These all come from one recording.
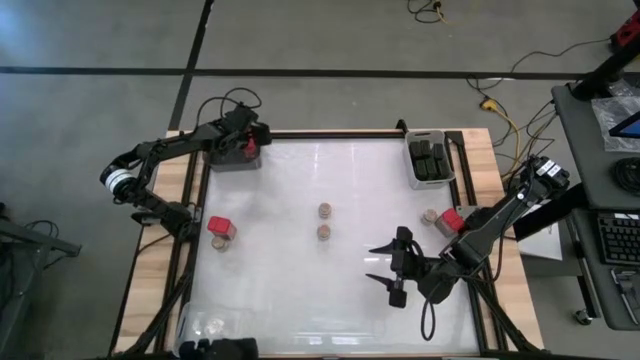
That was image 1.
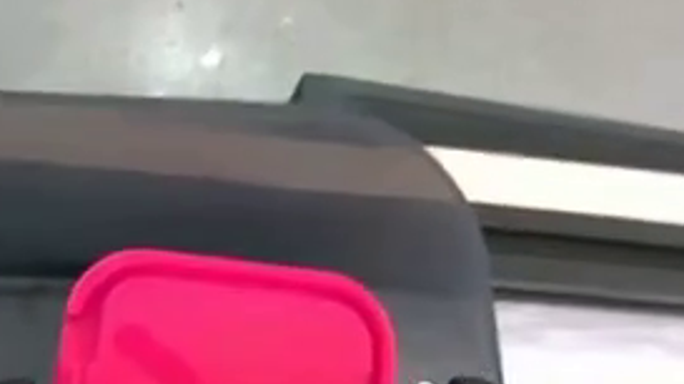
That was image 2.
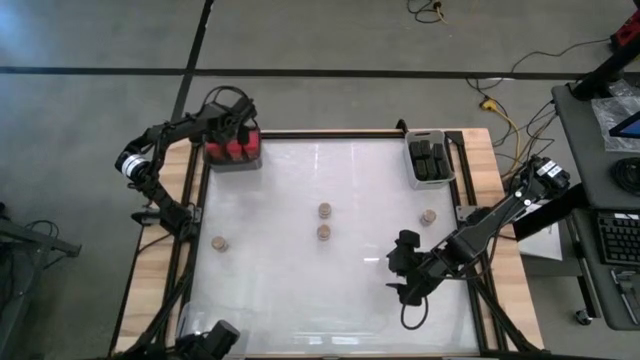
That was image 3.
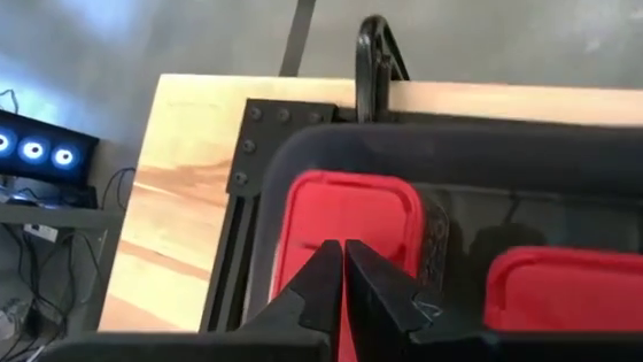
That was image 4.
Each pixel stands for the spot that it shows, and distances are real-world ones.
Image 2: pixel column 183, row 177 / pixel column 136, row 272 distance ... 0.08 metres
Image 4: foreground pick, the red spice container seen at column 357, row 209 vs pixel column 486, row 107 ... the red spice container seen at column 357, row 209
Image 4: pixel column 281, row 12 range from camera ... 1.34 metres
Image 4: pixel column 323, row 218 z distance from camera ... 0.12 metres
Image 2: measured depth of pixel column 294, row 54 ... 1.18 metres
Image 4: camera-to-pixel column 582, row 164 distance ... 0.15 metres
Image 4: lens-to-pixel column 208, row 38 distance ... 1.47 metres
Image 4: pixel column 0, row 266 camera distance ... 1.48 metres
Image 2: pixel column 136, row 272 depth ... 0.10 metres
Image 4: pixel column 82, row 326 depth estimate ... 1.14 metres
